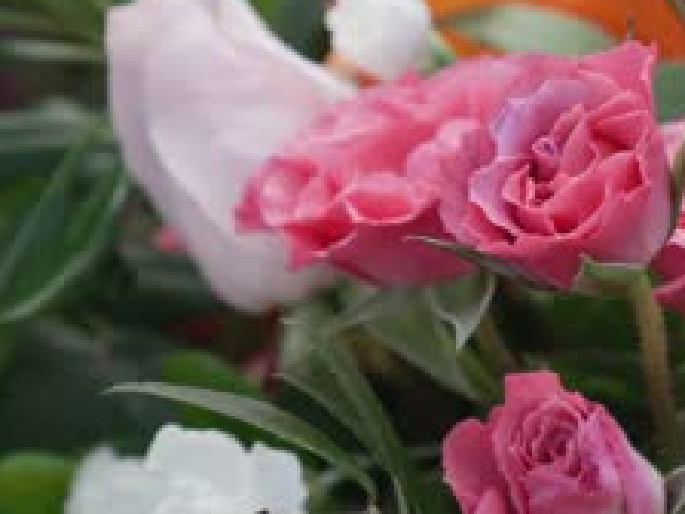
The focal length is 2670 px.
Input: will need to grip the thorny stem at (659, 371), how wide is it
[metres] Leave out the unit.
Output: 0.005
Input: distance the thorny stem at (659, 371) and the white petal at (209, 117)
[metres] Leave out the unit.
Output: 0.101
